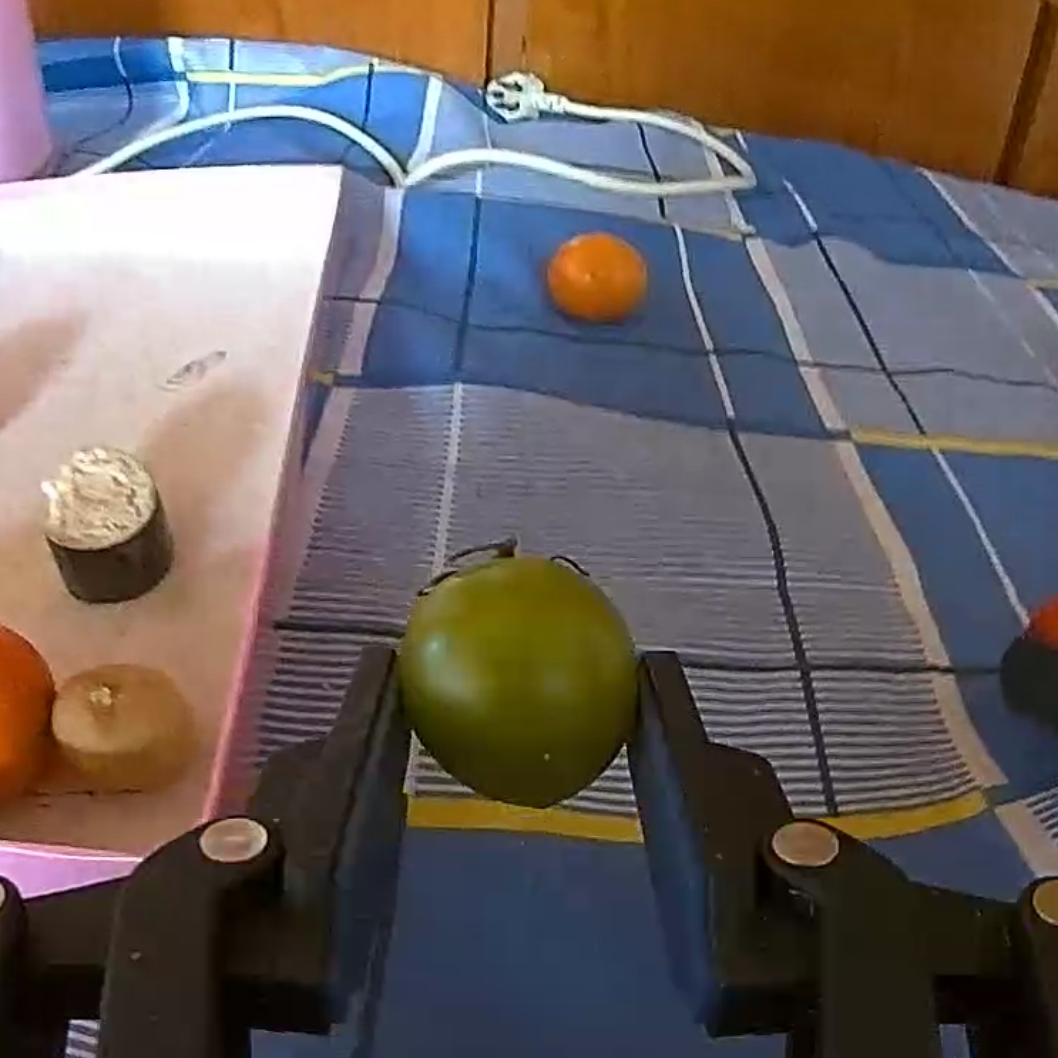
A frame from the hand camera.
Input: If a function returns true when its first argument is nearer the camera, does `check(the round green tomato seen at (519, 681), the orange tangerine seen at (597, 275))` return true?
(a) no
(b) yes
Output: (b)
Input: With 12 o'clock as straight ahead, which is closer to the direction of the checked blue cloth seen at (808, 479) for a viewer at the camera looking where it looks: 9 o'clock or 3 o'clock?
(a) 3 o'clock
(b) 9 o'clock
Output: (a)
